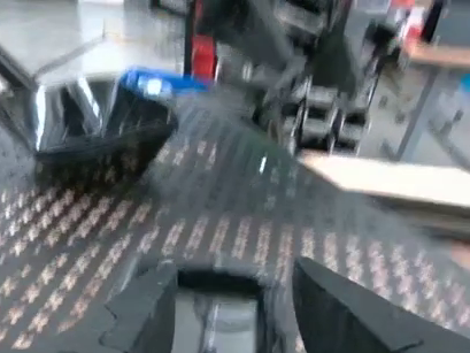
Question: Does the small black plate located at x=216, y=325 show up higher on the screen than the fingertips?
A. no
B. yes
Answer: A

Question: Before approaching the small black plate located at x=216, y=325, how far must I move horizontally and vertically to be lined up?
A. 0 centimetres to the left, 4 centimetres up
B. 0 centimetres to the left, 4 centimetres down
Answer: B

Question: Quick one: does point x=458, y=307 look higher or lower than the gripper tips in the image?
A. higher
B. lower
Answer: B

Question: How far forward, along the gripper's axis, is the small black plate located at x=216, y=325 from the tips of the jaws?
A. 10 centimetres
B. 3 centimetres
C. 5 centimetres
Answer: B

